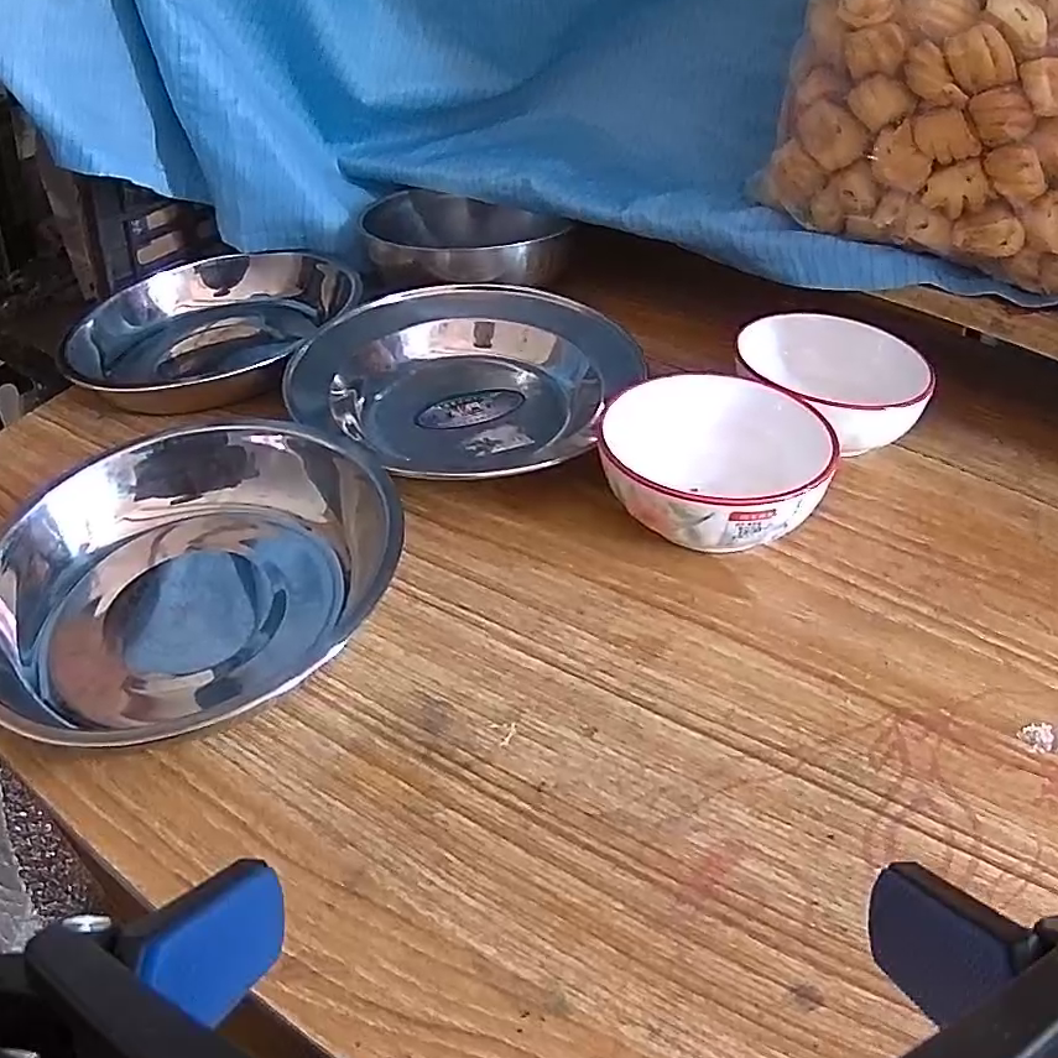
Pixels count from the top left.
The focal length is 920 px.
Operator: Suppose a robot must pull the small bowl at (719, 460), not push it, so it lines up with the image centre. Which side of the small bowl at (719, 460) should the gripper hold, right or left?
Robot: Left
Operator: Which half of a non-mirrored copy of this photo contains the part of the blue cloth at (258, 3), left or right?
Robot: Left
